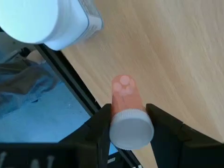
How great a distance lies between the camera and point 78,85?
0.719 feet

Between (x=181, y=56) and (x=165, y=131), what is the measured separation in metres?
0.10

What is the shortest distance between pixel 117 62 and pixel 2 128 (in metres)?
1.70

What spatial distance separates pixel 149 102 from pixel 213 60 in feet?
0.26

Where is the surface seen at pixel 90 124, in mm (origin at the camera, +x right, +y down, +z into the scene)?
(-10, 19, 71)

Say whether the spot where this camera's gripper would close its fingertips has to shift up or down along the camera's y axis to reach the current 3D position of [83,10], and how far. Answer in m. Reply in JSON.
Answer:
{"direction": "up", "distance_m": 0.068}

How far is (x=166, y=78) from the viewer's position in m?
0.16

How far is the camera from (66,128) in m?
1.34

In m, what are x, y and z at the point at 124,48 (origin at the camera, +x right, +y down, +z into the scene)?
(0.014, -0.037, 0.158)

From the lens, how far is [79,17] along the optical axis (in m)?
0.10

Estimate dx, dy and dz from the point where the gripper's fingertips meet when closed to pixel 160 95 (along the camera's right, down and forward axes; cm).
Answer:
(4.1, -0.5, 6.2)

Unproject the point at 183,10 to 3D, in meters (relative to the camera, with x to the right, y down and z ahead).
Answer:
(0.066, -0.068, 0.136)

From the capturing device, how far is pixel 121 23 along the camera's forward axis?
149 mm

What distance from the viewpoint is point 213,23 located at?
0.14 metres

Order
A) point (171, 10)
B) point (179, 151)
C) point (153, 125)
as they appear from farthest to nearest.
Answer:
1. point (171, 10)
2. point (153, 125)
3. point (179, 151)

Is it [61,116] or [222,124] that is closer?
[222,124]

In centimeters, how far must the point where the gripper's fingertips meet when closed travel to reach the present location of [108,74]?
7.1

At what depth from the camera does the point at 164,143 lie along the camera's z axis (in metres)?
0.07

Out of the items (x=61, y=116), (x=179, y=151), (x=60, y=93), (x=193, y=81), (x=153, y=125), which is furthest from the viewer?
(x=61, y=116)

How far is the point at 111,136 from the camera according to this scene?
0.270 feet

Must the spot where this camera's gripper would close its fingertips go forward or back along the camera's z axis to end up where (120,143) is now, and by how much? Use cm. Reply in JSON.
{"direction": "back", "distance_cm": 2.4}

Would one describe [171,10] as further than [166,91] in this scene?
No

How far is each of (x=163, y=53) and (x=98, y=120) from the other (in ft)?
0.36

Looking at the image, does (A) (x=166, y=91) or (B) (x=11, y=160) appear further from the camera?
(A) (x=166, y=91)

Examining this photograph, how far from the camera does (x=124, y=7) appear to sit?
14.4 cm

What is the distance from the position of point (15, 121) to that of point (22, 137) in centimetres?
16.9

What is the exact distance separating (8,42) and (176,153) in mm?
1342
